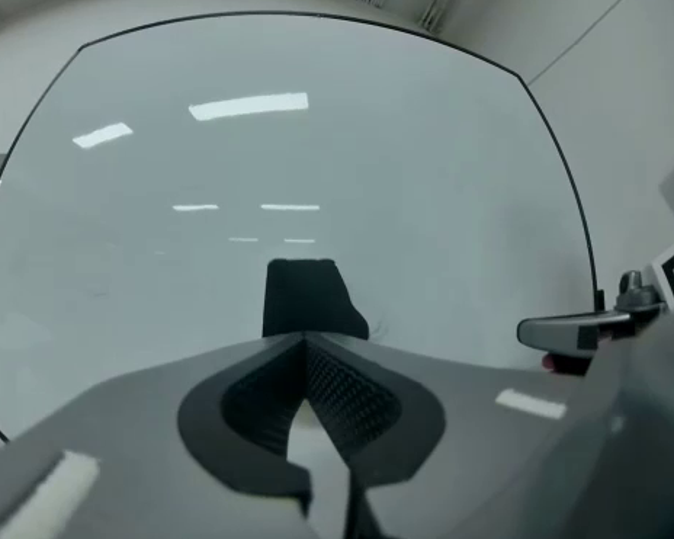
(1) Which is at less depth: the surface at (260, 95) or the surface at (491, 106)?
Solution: surface at (260, 95)
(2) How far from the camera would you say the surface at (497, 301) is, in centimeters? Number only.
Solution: 24.5
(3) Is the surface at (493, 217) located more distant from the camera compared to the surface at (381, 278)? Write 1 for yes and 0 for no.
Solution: 1
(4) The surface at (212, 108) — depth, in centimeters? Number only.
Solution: 20.3
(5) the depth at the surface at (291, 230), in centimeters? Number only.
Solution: 20.7
